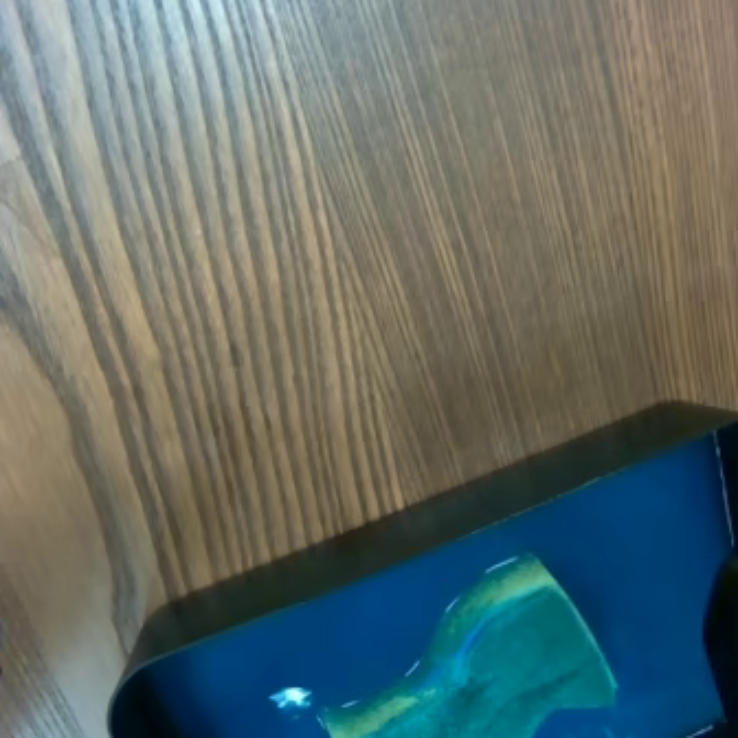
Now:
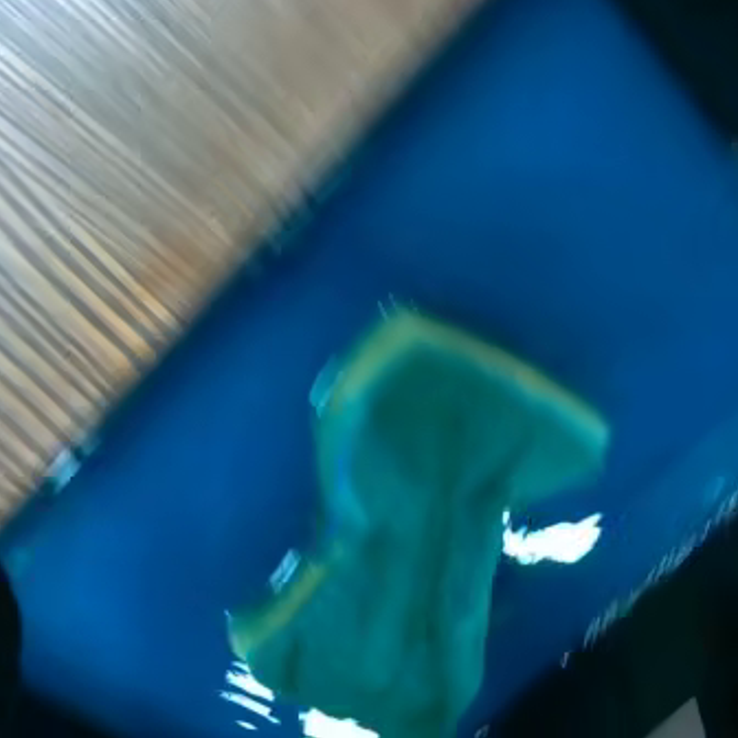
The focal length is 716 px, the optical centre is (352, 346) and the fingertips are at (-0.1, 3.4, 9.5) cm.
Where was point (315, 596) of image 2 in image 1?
[403, 717]
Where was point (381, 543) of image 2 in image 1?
[472, 700]
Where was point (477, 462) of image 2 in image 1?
[547, 671]
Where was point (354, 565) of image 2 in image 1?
[442, 706]
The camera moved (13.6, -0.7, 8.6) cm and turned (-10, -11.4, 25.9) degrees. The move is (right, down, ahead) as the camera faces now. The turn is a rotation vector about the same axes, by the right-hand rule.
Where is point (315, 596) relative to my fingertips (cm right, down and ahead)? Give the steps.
In image 1: (403, 717)
Lens distortion: small
Corrected for the turn = (403, 717) rotated by (10, 11.4, -25.9) degrees = (668, 500)
Disparity in x = 668 − 315 = 353 px
Pixels from centre = 668 − 352 = 316 px
Depth = (focal length × move right − pixels from centre × move ahead) / disparity = (716 × 13.6 − 316 × 8.6) / 353 = (9737.6 − 2717.6) / 353 = 7020 / 353 = 19.9 cm
Right of the camera = (x − centre x) × depth / focal length = (315 − 352) × 19.9 / 716 = -1.0 cm
Down from the camera = (y − centre y) × depth / focal length = (596 − 346) × 19.9 / 716 = 6.9 cm
Offset = (right, down, depth) − fingertips = (-1.0, 6.9, 19.9) − (-0.1, 3.4, 9.5) = (-0.9, 3.5, 10.4) cm
Between the fingers? no
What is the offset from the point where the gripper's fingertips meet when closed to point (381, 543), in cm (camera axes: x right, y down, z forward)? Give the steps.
In image 1: (472, 700)
Lens distortion: small
Corrected for the turn = (472, 700) rotated by (10, 11.4, -25.9) degrees = (729, 460)
Disparity in x = 729 − 381 = 348 px
Pixels from centre = 729 − 352 = 377 px
Depth = (focal length × move right − pixels from centre × move ahead) / disparity = (716 × 13.6 − 377 × 8.6) / 348 = (9737.6 − 3242.2) / 348 = 6495.4 / 348 = 18.7 cm
Right of the camera = (x − centre x) × depth / focal length = (381 − 352) × 18.7 / 716 = 0.8 cm
Down from the camera = (y − centre y) × depth / focal length = (543 − 346) × 18.7 / 716 = 5.1 cm
Offset = (right, down, depth) − fingertips = (0.8, 5.1, 18.7) − (-0.1, 3.4, 9.5) = (0.9, 1.7, 9.2) cm
Between the fingers? no
